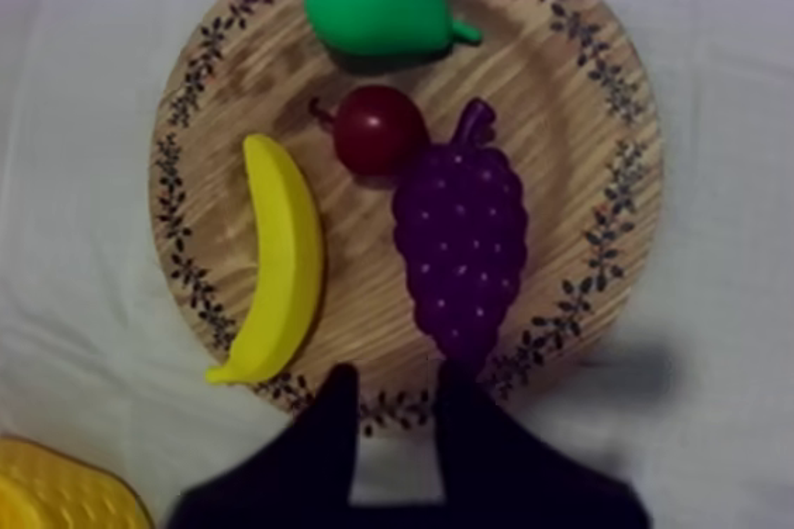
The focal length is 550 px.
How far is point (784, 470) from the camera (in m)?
0.244
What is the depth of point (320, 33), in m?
0.277
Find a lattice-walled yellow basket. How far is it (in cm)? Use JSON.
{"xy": [3, 484], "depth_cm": 29.3}
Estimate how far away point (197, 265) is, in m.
0.350
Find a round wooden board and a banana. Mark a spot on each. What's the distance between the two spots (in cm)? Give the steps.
Round wooden board: pixel (555, 72), depth ≈ 27.6 cm
Banana: pixel (272, 332), depth ≈ 29.8 cm
Gap across the image ≈ 21.3 cm
Depth gap = 29.8 - 27.6 = 2.2 cm
Total distance = √(gap across the image² + depth gap²) = √(21.3² + 2.2²) = 21.4 cm
